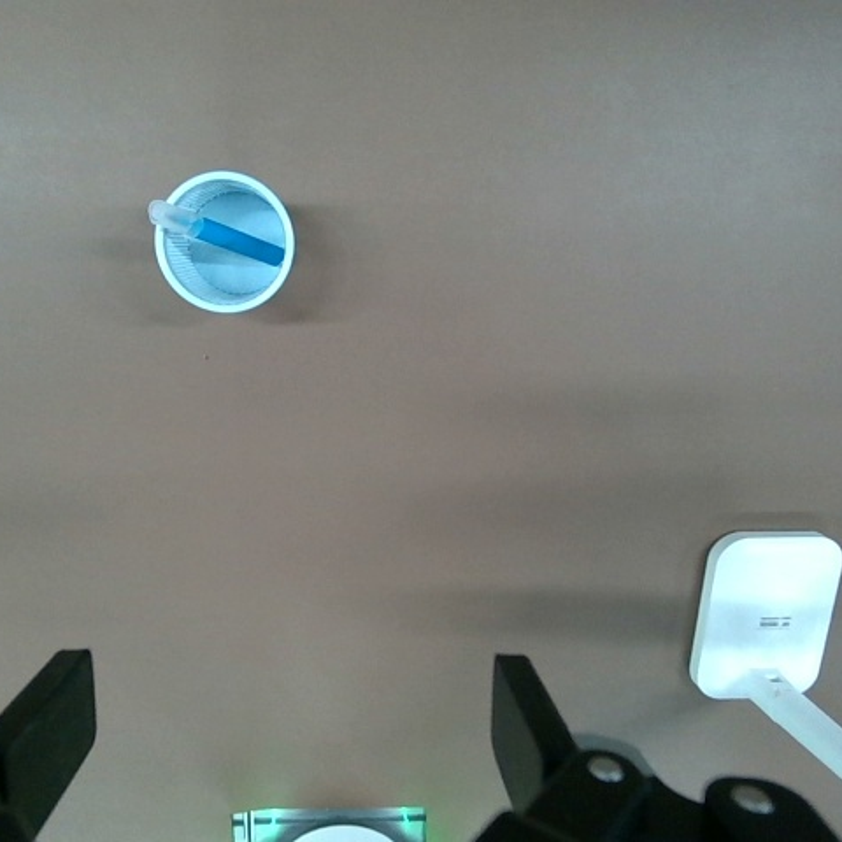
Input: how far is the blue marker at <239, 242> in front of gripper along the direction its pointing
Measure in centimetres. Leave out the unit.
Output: 34.1
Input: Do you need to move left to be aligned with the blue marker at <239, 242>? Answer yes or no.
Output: Yes.
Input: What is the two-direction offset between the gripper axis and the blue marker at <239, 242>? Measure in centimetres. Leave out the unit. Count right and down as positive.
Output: -6.1, -15.0
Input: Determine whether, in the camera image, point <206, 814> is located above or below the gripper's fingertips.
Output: Below.
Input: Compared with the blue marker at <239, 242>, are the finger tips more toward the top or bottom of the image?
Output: Bottom.
